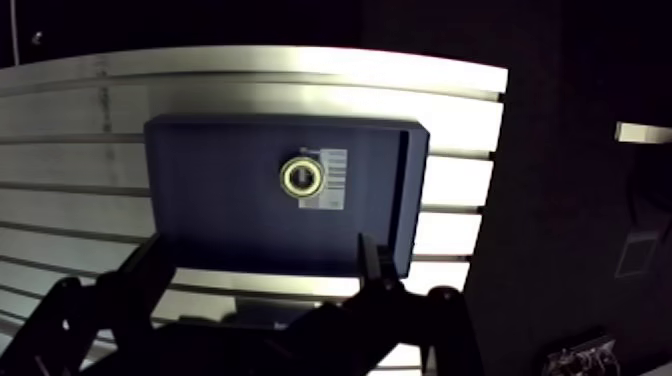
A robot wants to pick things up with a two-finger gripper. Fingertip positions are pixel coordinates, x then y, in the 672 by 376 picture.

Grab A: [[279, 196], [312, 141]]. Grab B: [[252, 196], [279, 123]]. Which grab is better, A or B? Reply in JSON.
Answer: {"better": "A", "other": "misses"}

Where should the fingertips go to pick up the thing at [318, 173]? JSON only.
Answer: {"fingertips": [[268, 168], [338, 181]]}

